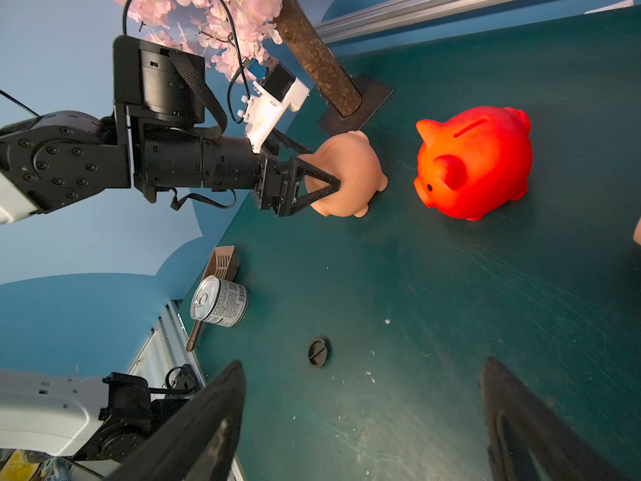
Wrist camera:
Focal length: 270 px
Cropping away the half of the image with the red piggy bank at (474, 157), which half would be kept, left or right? left
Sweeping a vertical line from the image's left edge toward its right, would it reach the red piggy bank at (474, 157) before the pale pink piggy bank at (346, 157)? no
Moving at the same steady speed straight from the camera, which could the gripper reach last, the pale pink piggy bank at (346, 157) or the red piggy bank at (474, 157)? the pale pink piggy bank
